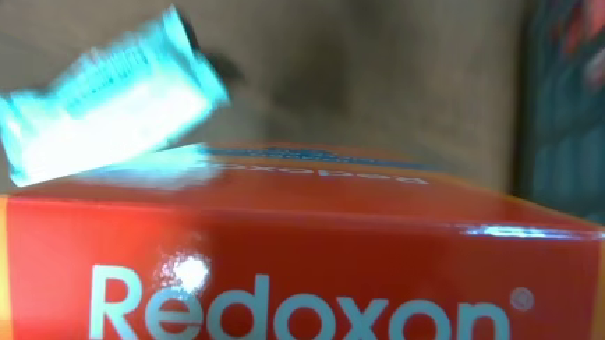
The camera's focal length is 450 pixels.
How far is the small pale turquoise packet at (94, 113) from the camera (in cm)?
25.0
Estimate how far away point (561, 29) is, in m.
0.243
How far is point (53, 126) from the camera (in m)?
0.238
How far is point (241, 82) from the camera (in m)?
0.286
